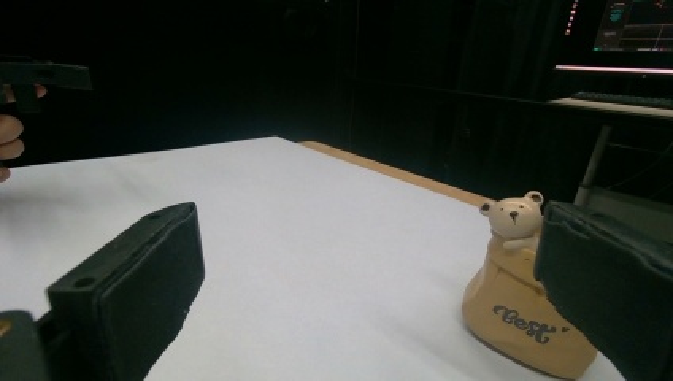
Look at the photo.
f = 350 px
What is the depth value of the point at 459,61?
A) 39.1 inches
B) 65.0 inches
B
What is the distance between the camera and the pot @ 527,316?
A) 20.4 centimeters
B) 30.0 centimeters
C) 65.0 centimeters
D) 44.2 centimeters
A
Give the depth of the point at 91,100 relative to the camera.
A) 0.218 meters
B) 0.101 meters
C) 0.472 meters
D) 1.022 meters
D
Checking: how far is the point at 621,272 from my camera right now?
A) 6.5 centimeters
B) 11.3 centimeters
A
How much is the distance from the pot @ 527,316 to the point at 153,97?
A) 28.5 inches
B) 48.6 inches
B
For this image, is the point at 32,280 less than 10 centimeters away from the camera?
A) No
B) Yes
A
